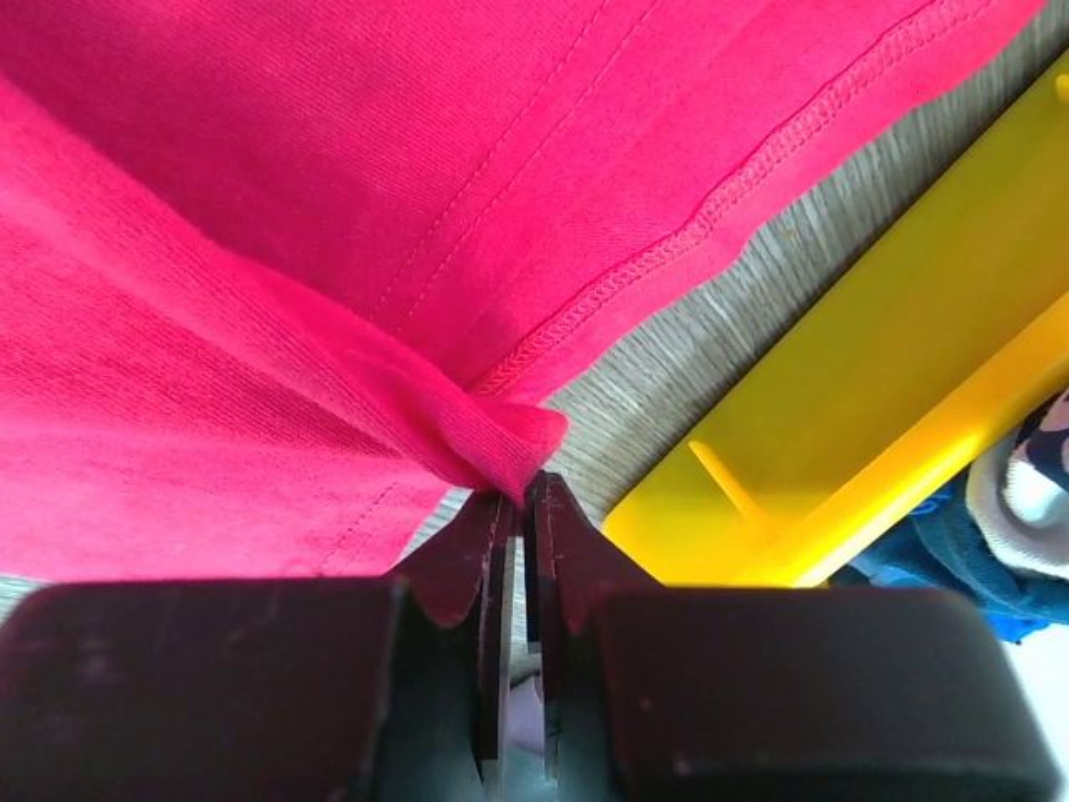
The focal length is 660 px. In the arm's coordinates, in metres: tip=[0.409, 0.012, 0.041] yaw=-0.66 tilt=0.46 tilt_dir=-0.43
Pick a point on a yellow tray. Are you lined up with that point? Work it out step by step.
Yellow tray: pixel (937, 343)
Where the gripper would land: (487, 417)
Gap right in the image ≈ 0.103 m
Gap up in the image ≈ 0.018 m
Image right, in the arm's axes = (cos(yaw), sin(yaw)) = (cos(-0.66), sin(-0.66)) = (0.790, -0.613)
Image up, in the arm's axes = (-sin(yaw), cos(yaw)) = (0.613, 0.790)
Move = gap right × image right + gap up × image up = 0.103 × (0.790, -0.613) + 0.018 × (0.613, 0.790) = (0.092, -0.049) m
Target = tip + move = (0.409, 0.012) + (0.092, -0.049) = (0.501, -0.037) m
Length of the move = √(0.092² + (-0.049)²) = 0.104 m
Lined up (within 0.02 m)? 0.104 ≥ 0.02, so no
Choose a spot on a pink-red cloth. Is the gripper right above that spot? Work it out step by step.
Pink-red cloth: pixel (318, 238)
Where the gripper would land: (487, 417)
Gap right in the image ≈ -0.030 m
Gap up in the image ≈ 0.059 m
Image right, in the arm's axes = (cos(yaw), sin(yaw)) = (cos(-0.66), sin(-0.66)) = (0.790, -0.613)
Image up, in the arm's axes = (-sin(yaw), cos(yaw)) = (0.613, 0.790)
Move = gap right × image right + gap up × image up = -0.030 × (0.790, -0.613) + 0.059 × (0.613, 0.790) = (0.012, 0.065) m
Target = tip + move = (0.409, 0.012) + (0.012, 0.065) = (0.421, 0.077) m
Length of the move = √(0.012² + 0.065²) = 0.066 m
Lined up (within 0.02 m)? 0.066 ≥ 0.02, so no
